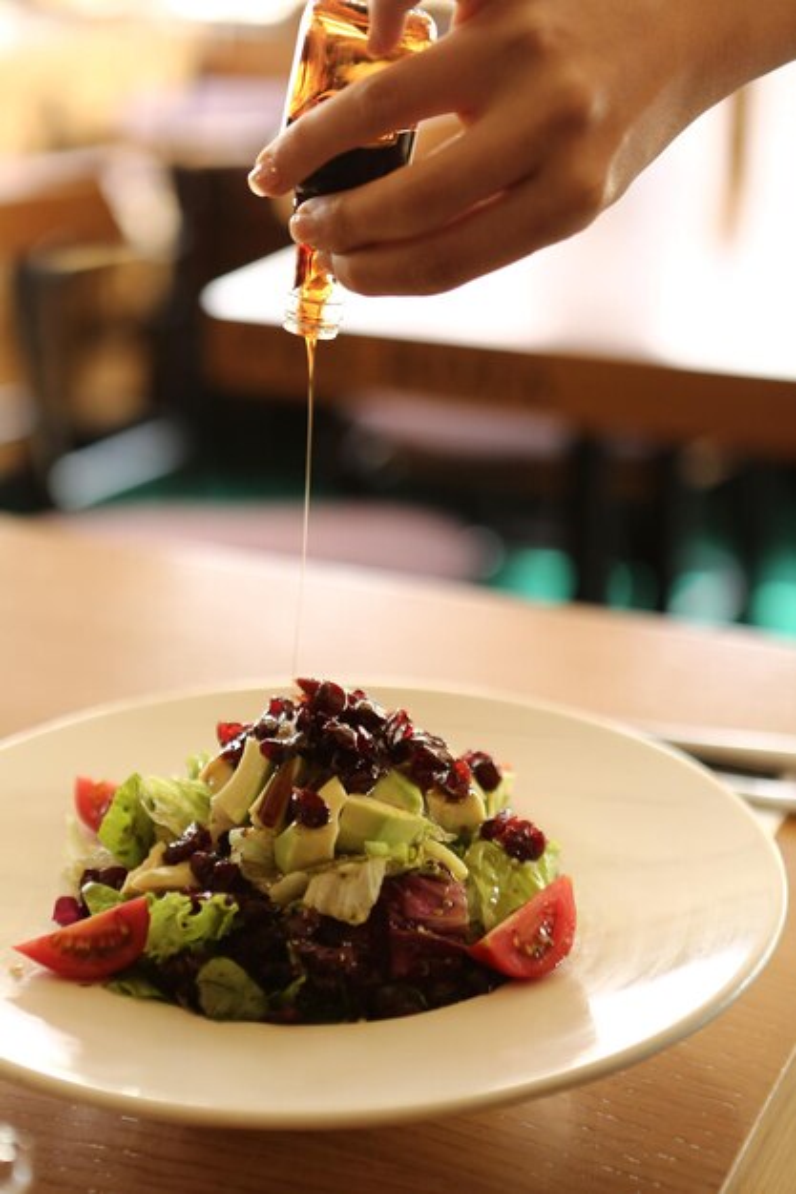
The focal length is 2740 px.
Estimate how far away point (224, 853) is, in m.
1.05
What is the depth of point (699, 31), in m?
0.97
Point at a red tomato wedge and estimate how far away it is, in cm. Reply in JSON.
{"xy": [94, 943], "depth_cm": 98.7}
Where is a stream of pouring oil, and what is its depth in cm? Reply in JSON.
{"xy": [306, 508], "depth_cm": 110.2}
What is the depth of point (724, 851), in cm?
106.4
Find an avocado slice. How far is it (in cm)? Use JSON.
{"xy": [239, 790], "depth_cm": 104.7}
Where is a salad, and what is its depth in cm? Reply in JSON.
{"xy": [312, 874], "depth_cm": 101.6}
